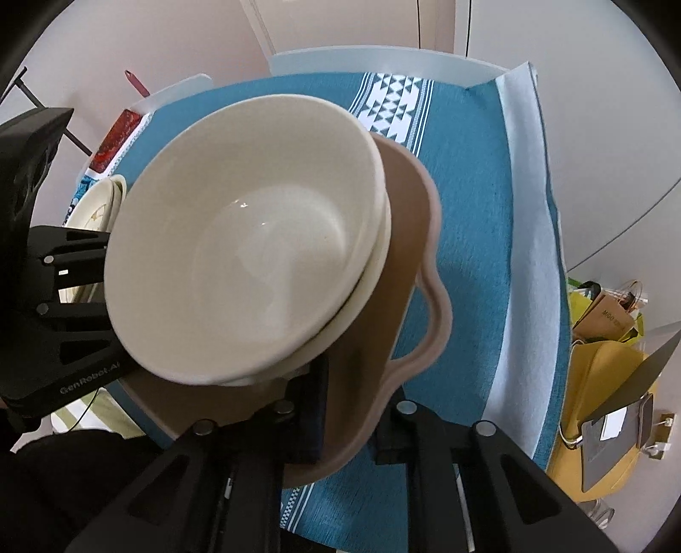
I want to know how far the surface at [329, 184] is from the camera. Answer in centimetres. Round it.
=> roughly 9 centimetres
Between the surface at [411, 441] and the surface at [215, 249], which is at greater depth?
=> the surface at [215, 249]
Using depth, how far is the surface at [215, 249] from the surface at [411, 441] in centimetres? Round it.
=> roughly 11 centimetres
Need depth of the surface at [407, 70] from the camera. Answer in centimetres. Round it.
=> roughly 18 centimetres
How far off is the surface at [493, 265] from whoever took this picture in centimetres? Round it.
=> roughly 13 centimetres
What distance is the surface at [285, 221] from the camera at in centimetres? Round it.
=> roughly 11 centimetres
